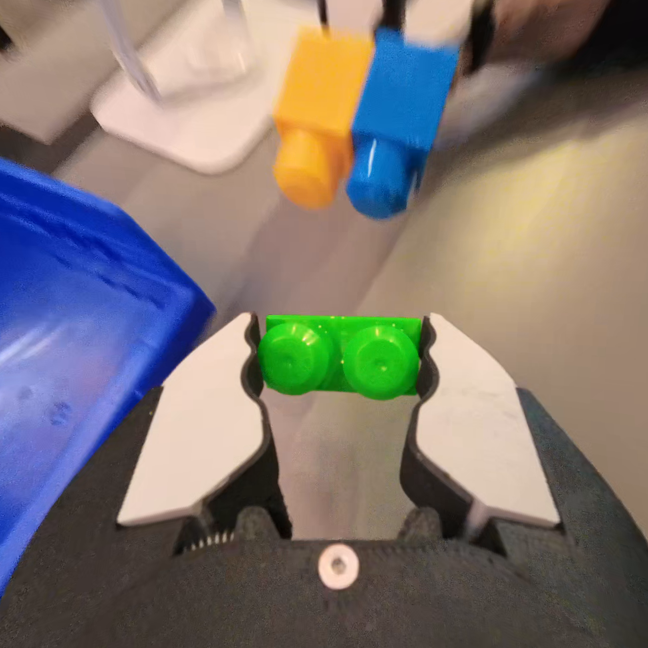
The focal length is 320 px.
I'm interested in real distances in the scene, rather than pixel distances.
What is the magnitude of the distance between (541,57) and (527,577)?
0.341 meters

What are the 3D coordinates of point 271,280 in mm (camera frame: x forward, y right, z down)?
(243, -38, -31)

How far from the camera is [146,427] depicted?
0.254ft

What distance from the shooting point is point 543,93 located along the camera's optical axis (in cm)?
27.9

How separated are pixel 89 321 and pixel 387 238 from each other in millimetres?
228

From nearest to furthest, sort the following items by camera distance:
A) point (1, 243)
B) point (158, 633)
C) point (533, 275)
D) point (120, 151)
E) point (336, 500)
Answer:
point (158, 633) → point (336, 500) → point (533, 275) → point (1, 243) → point (120, 151)

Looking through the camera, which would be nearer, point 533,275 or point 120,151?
point 533,275

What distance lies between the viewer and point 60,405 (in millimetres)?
223

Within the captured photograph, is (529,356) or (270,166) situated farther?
(270,166)

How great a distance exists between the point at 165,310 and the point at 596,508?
192 mm

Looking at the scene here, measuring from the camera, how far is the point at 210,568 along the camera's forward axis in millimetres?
48

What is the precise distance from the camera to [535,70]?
285 mm

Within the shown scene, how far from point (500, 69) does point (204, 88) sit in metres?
0.269

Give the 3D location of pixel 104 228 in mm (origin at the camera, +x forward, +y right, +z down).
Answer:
(164, -105, -45)

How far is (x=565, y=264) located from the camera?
8.59 inches

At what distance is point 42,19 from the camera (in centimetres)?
195.9

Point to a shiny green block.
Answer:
(339, 361)

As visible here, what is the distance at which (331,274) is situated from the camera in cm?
23.8
